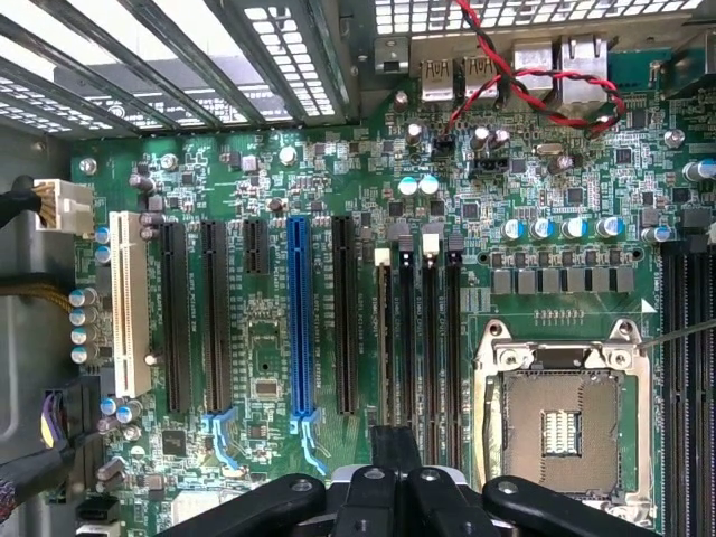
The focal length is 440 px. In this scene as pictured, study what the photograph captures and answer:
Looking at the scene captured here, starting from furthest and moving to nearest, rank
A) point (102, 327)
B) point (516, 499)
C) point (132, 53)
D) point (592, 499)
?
1. point (102, 327)
2. point (592, 499)
3. point (132, 53)
4. point (516, 499)

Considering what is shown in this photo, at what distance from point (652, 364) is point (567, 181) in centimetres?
9.0

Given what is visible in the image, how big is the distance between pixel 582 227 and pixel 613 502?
4.86 inches

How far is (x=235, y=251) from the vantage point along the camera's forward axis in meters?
0.211

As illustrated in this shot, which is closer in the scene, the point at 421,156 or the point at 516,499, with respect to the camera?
the point at 516,499

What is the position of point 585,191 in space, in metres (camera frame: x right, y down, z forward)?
(0.102, -0.037, 0.195)

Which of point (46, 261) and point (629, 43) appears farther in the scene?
point (46, 261)

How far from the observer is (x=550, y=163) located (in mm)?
192

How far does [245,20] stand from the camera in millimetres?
116

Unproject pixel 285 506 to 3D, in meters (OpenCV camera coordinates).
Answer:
(-0.014, 0.045, 0.085)

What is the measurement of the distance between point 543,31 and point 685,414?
0.172 metres

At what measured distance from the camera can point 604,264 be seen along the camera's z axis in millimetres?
195

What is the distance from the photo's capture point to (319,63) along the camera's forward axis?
0.142 metres

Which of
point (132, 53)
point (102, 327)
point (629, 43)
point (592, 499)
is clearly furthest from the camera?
point (102, 327)

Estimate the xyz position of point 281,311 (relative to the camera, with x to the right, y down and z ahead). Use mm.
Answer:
(-36, 18, 210)

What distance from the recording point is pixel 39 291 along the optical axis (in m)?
0.201

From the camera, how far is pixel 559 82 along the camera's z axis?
0.167 metres

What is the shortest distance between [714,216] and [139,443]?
0.944ft

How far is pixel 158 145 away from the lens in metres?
0.213

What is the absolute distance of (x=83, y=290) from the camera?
8.32 inches

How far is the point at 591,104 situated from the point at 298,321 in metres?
0.150

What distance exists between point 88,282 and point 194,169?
7.8cm

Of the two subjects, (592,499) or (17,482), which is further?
(592,499)
